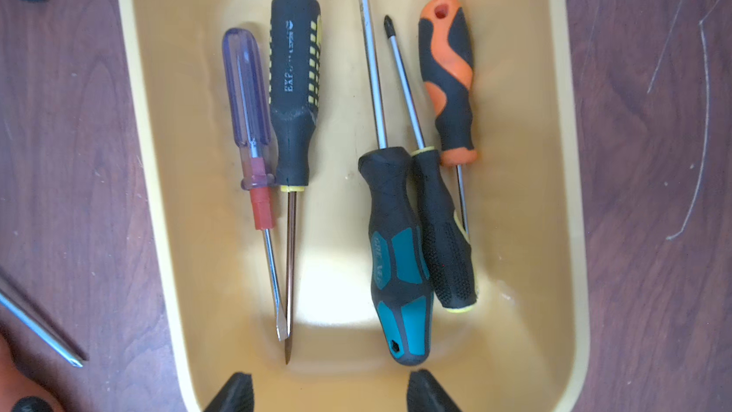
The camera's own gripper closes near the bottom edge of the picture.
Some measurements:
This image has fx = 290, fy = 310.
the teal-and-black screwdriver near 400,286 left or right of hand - Right.
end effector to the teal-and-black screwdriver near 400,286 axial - 5.4 cm.
